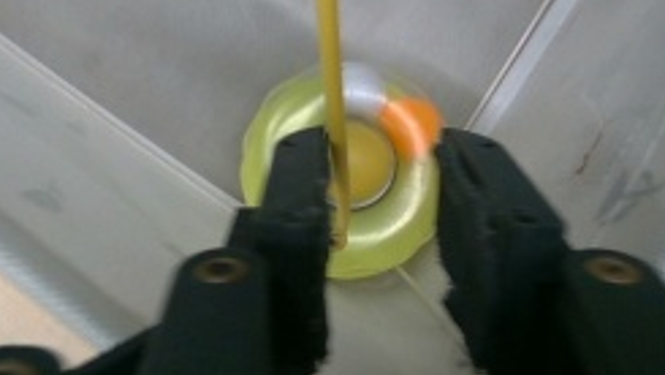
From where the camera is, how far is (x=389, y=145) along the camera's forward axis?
0.237 metres

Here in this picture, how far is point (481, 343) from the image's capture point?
0.269 feet

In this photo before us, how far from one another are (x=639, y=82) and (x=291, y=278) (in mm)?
107

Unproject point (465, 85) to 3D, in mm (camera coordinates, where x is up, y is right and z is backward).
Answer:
(49, 64, -281)

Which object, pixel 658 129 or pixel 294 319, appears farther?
pixel 658 129

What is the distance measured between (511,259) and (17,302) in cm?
29.3

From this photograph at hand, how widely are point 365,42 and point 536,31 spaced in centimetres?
8.2

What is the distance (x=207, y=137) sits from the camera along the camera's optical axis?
290mm

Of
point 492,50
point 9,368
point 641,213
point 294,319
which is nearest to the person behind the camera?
point 9,368

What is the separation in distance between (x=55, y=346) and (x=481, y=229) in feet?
0.923

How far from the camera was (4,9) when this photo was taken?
0.293 metres

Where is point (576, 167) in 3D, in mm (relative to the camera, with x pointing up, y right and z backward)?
(5, 63, -151)

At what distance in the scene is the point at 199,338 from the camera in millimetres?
63

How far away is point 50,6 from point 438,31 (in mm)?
195

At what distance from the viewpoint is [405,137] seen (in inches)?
9.28

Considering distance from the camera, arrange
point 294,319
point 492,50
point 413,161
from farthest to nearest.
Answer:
point 492,50, point 413,161, point 294,319

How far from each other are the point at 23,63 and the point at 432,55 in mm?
205

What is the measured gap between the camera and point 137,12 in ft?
0.951

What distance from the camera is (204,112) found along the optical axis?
0.290 meters

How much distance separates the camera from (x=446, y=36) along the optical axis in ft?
0.921

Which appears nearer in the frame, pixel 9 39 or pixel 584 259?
pixel 584 259

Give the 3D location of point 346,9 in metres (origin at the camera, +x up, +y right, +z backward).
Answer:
(0.087, 0.007, -0.283)
